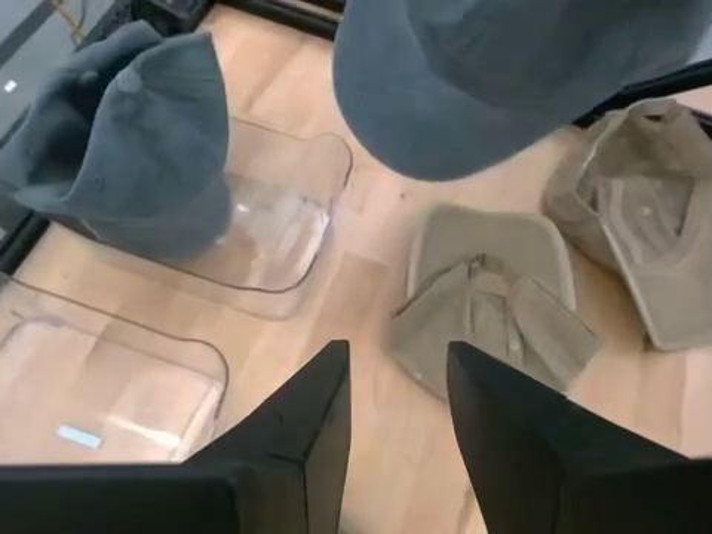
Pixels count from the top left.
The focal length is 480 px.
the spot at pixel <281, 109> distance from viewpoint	23.6 inches
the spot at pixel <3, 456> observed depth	16.0 inches
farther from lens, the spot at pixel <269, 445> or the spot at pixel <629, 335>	the spot at pixel <629, 335>
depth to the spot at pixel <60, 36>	67.2 inches
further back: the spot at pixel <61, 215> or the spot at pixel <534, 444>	the spot at pixel <61, 215>
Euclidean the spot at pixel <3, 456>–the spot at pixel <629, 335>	24.1 inches
